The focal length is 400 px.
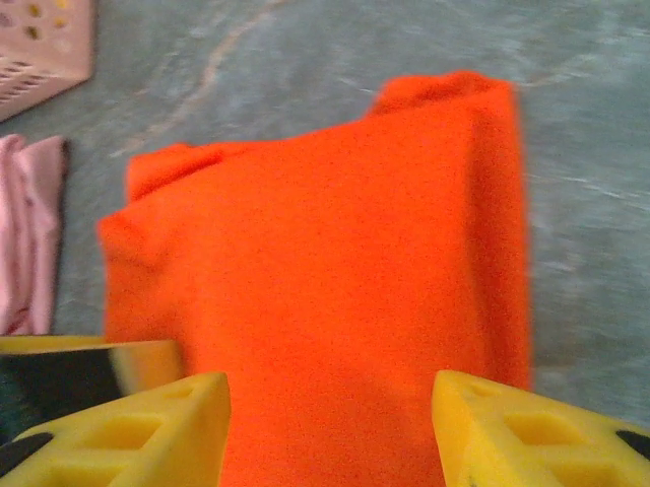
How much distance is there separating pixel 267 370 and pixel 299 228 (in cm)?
5.7

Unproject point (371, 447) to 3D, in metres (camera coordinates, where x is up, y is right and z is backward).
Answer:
(-0.072, 0.015, -0.137)

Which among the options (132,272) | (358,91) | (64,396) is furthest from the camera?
(132,272)

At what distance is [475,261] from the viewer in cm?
12.8

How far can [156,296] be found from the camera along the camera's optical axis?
19.0cm

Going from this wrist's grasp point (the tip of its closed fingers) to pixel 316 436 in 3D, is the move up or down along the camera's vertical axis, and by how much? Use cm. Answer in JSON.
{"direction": "down", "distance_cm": 3.7}

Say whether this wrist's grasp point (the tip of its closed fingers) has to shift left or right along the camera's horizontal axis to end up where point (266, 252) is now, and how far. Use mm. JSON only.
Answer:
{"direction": "left", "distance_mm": 26}

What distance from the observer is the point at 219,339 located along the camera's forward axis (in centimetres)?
16.5

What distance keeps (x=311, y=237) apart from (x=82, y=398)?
0.309 ft

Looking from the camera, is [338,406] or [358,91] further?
[358,91]

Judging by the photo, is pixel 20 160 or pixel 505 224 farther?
pixel 20 160

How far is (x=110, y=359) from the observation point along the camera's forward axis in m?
0.137

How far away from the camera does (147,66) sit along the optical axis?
9.78 inches

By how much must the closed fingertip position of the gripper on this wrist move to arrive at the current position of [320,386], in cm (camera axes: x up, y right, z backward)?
(-1.8, -0.4, -5.2)

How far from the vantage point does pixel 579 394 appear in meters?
0.122

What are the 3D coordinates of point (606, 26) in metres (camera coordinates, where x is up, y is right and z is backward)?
(0.067, 0.087, -0.123)

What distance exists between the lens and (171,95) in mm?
235

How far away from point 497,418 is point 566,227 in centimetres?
8.2

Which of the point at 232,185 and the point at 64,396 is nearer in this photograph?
the point at 64,396

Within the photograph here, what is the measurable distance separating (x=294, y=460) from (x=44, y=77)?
0.979 feet

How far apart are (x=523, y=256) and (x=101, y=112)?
0.927 feet

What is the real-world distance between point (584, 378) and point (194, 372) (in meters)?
0.147

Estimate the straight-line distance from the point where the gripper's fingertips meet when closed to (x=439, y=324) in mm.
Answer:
51

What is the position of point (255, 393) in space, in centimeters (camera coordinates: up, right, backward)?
(-6.0, -2.9, -15.6)

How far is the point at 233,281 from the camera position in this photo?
165mm

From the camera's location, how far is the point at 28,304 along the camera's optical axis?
0.291m

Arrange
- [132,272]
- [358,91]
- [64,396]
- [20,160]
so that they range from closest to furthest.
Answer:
1. [64,396]
2. [358,91]
3. [132,272]
4. [20,160]
